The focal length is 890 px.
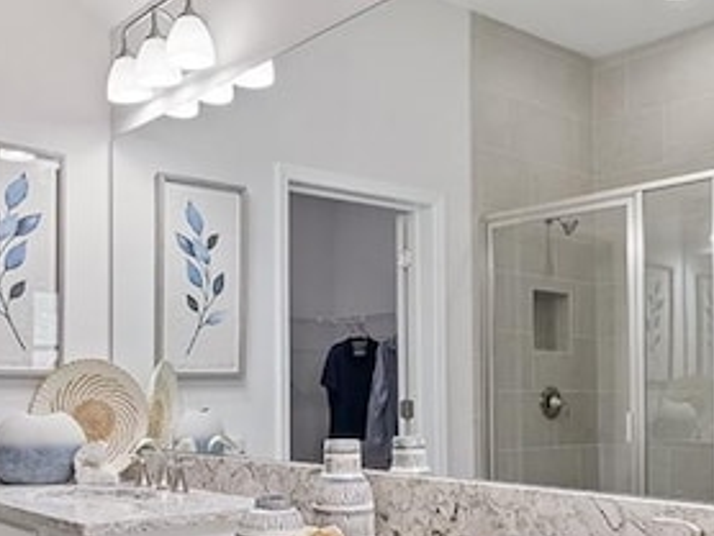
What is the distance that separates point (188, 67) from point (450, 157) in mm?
925

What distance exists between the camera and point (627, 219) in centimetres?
168

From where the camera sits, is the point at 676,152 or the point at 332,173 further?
the point at 332,173

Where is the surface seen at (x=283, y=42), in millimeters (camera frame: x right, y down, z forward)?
(-199, -575, 2428)

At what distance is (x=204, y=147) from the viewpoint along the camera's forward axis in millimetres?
2716

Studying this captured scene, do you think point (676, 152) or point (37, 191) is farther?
point (37, 191)

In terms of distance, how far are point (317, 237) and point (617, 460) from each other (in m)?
1.01

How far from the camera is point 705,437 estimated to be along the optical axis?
1512mm

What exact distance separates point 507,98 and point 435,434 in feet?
2.34

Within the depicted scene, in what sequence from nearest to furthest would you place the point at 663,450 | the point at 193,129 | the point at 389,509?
the point at 663,450
the point at 389,509
the point at 193,129

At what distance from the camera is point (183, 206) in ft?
9.13

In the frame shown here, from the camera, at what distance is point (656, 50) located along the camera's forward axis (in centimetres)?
167

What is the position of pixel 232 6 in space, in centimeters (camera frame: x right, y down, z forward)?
(-36, -72, 261)

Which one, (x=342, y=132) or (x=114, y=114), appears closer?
(x=342, y=132)

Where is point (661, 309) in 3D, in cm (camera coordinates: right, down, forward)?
(52, 8, 161)

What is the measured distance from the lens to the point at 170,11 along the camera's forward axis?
9.27ft

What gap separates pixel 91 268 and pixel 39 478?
0.74m

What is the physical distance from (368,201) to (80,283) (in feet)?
3.86

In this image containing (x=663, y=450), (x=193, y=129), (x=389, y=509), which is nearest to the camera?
(x=663, y=450)

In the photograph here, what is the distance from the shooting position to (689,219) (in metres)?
1.60

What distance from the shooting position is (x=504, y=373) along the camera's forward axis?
1831 millimetres

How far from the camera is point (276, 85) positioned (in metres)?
2.46

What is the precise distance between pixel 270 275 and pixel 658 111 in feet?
3.83
